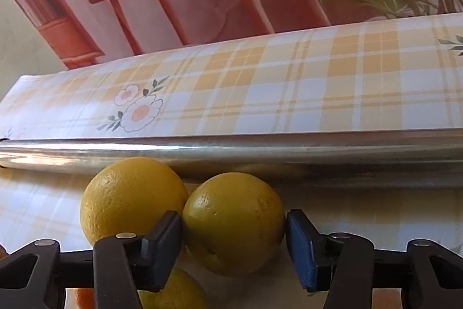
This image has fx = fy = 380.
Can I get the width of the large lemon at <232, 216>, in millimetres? 39 mm
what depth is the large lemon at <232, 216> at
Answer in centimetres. 12.9 cm
